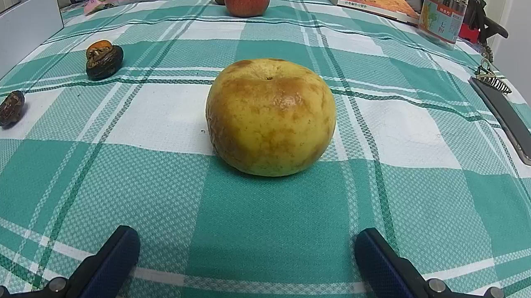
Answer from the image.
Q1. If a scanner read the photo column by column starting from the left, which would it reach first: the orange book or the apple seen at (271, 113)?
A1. the apple

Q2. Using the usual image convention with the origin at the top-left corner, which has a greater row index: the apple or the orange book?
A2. the apple

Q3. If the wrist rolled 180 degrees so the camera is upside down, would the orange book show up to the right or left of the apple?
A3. left

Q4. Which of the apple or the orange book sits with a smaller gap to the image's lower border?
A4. the apple

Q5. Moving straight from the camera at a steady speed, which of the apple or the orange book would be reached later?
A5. the orange book

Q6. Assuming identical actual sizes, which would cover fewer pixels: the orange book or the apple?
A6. the orange book

